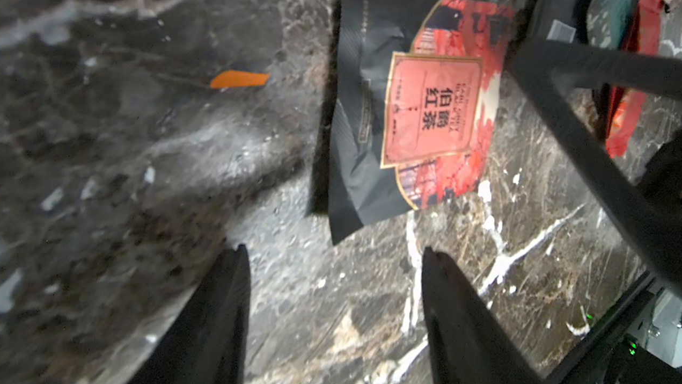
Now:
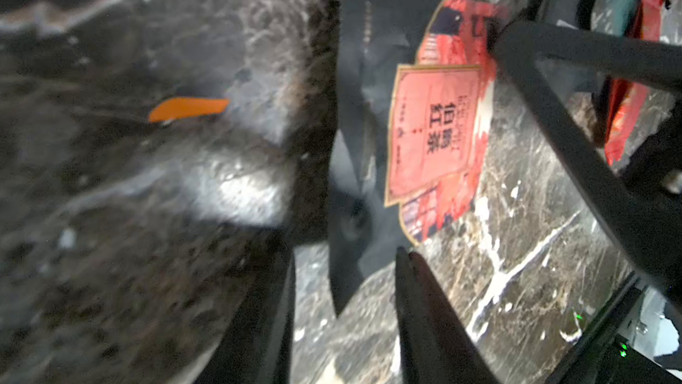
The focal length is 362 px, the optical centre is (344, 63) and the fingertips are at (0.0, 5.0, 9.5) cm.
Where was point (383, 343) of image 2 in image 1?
[394, 304]
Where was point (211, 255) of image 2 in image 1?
[253, 202]
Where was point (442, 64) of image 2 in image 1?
[438, 54]
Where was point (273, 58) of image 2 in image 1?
[304, 43]
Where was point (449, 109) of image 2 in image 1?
[446, 94]
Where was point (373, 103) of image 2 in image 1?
[371, 82]
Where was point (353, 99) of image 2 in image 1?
[352, 77]
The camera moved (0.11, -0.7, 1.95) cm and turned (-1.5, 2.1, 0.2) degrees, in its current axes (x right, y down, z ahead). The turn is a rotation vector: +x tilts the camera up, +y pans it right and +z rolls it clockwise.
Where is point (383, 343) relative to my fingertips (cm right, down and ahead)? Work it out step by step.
Same point in image 1: (394, 304)
Lens distortion: small
Without the rotation = (394, 304) rotated by (1.5, -2.1, -0.2) degrees = (381, 289)
Disparity in y = 289 - 343 = -54 px
Pixels from centre = 289 - 63 = 226 px
Depth = (focal length * move down - pixels from centre * move ahead) / disparity = (362 * (-0.7) - 226 * 1.95) / (-54) = (-253.4 - 440.7) / (-54) = -694.1 / (-54) = 12.9 cm
Right of the camera ≈ 1.4 cm
Down from the camera ≈ 9.4 cm
Offset = (right, down, depth) - fingertips = (1.4, 9.4, 12.9) - (0.0, 5.0, 9.5) = (1.4, 4.4, 3.4) cm
Is that point where the fingertips would close? no
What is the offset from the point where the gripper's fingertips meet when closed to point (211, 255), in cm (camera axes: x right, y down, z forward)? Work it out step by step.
Same point in image 1: (253, 202)
Lens distortion: small
Without the rotation = (253, 202) rotated by (1.5, -2.1, -0.2) degrees = (240, 193)
Disparity in y = 193 - 255 = -62 px
Pixels from centre = 193 - 63 = 130 px
Depth = (focal length * move down - pixels from centre * move ahead) / disparity = (362 * (-0.7) - 130 * 1.95) / (-62) = (-253.4 - 253.5) / (-62) = -506.9 / (-62) = 8.2 cm
Right of the camera ≈ -3.0 cm
Down from the camera ≈ 4.1 cm
Offset = (right, down, depth) - fingertips = (-3.0, 4.1, 8.2) - (0.0, 5.0, 9.5) = (-3.0, -0.9, -1.3) cm
Is that point where the fingertips would close? maybe
